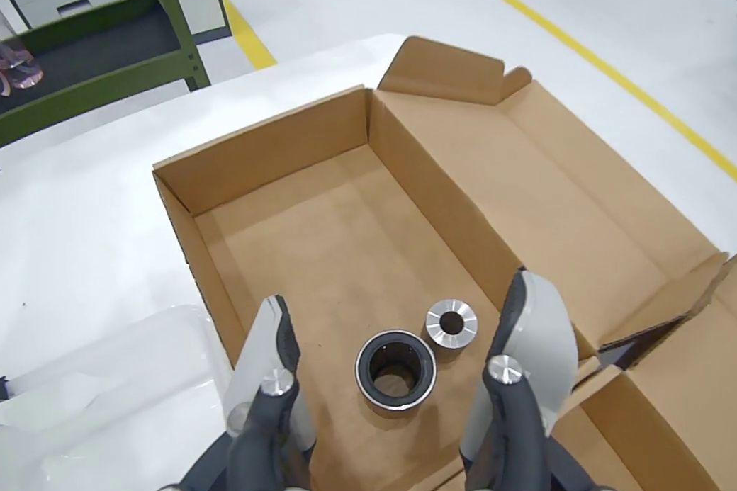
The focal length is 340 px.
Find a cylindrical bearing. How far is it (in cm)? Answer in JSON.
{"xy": [395, 365], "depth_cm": 25.2}
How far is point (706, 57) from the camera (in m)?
1.79
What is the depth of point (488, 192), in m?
0.29
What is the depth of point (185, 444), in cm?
25.7
